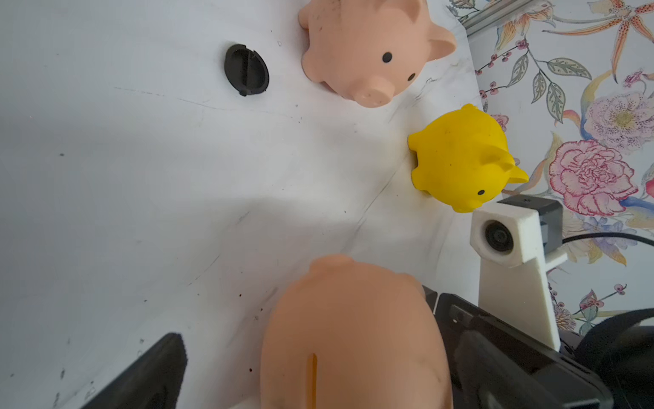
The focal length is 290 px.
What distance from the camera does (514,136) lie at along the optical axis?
0.704 m

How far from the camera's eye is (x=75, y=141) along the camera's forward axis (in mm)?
133

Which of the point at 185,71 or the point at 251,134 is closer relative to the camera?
the point at 185,71

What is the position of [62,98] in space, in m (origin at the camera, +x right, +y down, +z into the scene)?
(-0.126, -0.047, 0.132)

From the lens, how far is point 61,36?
0.134m

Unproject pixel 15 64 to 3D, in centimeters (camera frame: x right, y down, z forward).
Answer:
(-13.8, -5.8, 12.1)

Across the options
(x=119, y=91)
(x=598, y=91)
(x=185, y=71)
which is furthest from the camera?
(x=598, y=91)

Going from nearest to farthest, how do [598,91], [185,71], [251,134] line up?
[185,71] < [251,134] < [598,91]

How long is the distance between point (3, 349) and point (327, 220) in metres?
0.188

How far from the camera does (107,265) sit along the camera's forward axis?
13.6cm

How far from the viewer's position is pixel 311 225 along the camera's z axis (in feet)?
0.760

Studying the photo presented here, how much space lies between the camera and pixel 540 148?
67.0 centimetres

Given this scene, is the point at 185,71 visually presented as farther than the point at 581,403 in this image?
Yes

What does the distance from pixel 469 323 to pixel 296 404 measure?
131mm

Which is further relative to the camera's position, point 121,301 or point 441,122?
point 441,122

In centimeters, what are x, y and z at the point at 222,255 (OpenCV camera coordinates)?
(-6.4, 2.9, 17.6)

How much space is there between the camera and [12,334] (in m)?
0.112

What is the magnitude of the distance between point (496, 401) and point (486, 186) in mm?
276

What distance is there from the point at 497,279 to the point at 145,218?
8.24 inches

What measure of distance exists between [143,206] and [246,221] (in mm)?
60

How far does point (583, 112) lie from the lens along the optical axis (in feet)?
2.021

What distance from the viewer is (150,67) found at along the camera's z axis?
0.161 metres
